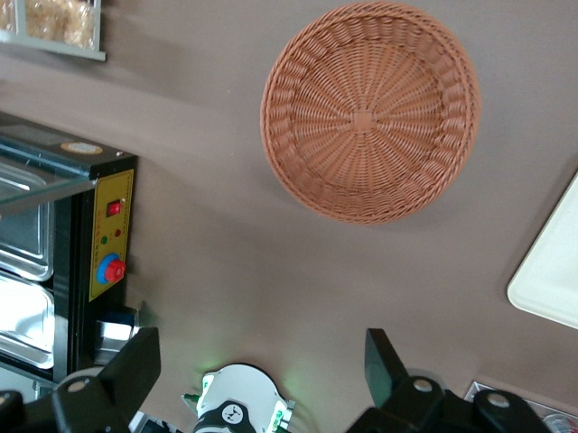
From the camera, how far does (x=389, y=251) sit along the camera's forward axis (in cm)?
58.7

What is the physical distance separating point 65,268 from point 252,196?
1.094 ft

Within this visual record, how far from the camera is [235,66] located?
0.544 meters

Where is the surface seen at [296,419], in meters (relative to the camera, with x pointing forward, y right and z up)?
(0.750, 0.011, -0.428)

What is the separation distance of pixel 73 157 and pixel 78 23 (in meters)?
0.207

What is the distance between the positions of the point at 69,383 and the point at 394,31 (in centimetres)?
50.6

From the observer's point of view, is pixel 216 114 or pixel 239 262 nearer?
pixel 216 114

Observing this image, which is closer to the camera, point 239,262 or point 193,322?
point 239,262

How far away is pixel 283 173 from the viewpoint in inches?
20.76

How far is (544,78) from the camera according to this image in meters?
0.465

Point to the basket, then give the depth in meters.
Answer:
(371,113), 0.514 meters

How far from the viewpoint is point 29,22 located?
516mm

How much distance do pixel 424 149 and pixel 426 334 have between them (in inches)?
12.93

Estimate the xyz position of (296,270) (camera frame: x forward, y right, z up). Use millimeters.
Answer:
(635, 10, -89)

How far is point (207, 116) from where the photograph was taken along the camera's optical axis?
0.579 m

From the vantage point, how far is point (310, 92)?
20.58 inches

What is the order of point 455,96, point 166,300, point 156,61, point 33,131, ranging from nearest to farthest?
point 455,96 < point 156,61 < point 33,131 < point 166,300

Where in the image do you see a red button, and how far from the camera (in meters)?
(114, 208), 0.608 meters

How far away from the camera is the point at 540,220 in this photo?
522 mm
